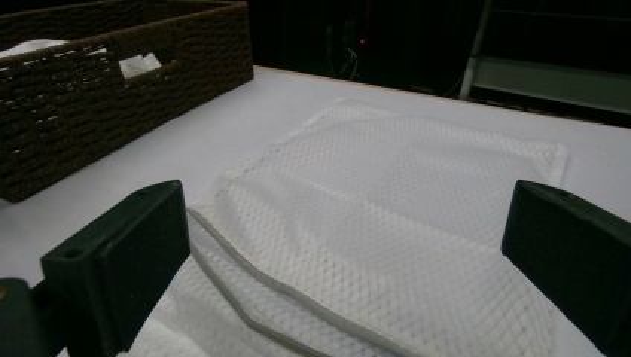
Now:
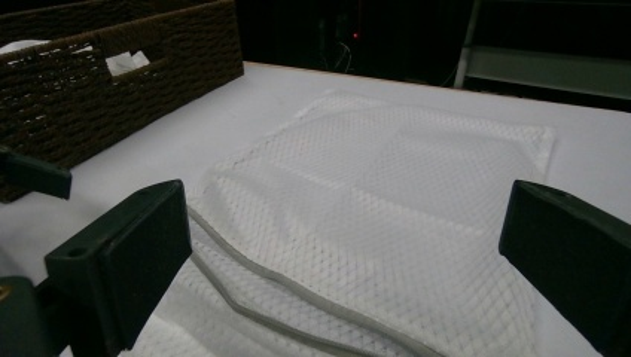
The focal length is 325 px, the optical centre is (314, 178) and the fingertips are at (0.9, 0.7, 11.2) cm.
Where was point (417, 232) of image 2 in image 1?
[430, 249]
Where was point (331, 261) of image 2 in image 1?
[343, 275]
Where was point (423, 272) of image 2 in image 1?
[437, 291]
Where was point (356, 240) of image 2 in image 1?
[368, 254]
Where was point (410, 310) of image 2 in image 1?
[423, 330]
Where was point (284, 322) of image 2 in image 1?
[297, 339]
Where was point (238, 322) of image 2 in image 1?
[251, 337]
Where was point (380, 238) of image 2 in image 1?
[392, 253]
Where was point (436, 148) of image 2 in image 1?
[448, 161]
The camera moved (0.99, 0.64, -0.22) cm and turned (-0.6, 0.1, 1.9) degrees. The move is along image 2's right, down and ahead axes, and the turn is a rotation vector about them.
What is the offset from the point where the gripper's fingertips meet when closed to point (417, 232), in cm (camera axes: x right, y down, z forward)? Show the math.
Same point in image 1: (430, 249)
Lens distortion: small
Corrected for the turn = (430, 249) rotated by (0.6, -0.1, -1.9) degrees = (431, 242)
Shift in x = 431 - 417 = 14 px
Pixels from centre = 431 - 314 = 117 px
Depth = (focal length * move right - pixels from centre * move ahead) / shift = (325 * 0.99 - 117 * (-0.22)) / 14 = (321.75 - (-25.74)) / 14 = 347.49 / 14 = 24.8 cm
Right of the camera = (x - centre x) * depth / focal length = (417 - 314) * 24.8 / 325 = 7.9 cm
Down from the camera = (y - centre y) * depth / focal length = (232 - 178) * 24.8 / 325 = 4.1 cm
From the fingertips = (right, down, depth) - fingertips = (7.9, 4.1, 24.8) - (0.9, 0.7, 11.2) = (7.0, 3.4, 13.6) cm
Would closing now pinch that exact spot? no
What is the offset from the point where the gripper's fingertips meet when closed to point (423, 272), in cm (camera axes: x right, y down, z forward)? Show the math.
Same point in image 1: (437, 291)
Lens distortion: small
Corrected for the turn = (437, 291) rotated by (0.6, -0.1, -1.9) degrees = (440, 283)
Shift in x = 440 - 423 = 17 px
Pixels from centre = 440 - 314 = 126 px
Depth = (focal length * move right - pixels from centre * move ahead) / shift = (325 * 0.99 - 126 * (-0.22)) / 17 = (321.75 - (-27.72)) / 17 = 349.47 / 17 = 20.6 cm
Right of the camera = (x - centre x) * depth / focal length = (423 - 314) * 20.6 / 325 = 6.9 cm
Down from the camera = (y - centre y) * depth / focal length = (272 - 178) * 20.6 / 325 = 6.0 cm
From the fingertips = (right, down, depth) - fingertips = (6.9, 6.0, 20.6) - (0.9, 0.7, 11.2) = (6.0, 5.3, 9.4) cm
Would closing now pinch that exact spot? no
